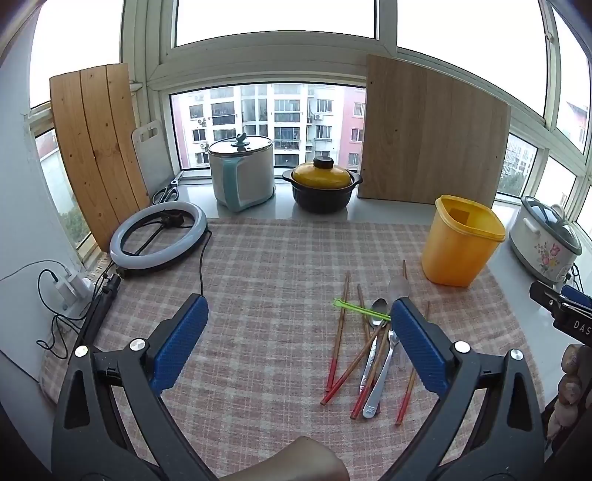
1. How far is the yellow-lidded casserole seen at (322,185) located from the metal spoon seen at (379,374)?
Approximately 40.5 cm.
2. What depth does the camera see the metal spoon seen at (379,374) at?
25.0 cm or so.
3. What depth does the camera see the point at (244,326) at?
I'd say 31.6 cm.
4. Measure the empty yellow plastic bin seen at (461,241) to the point at (244,326), straight line.
roughly 37.0 cm
5. Is the white pot seen at (242,172) set back farther from the camera than the point at (201,357)?
Yes.
6. which is nearer, the green plastic spoon seen at (361,309) or the yellow-lidded casserole seen at (322,185)
The green plastic spoon is in front.
7. How much depth separates the empty yellow plastic bin seen at (461,241) from the point at (345,77)?
Looks like 20.7 cm.
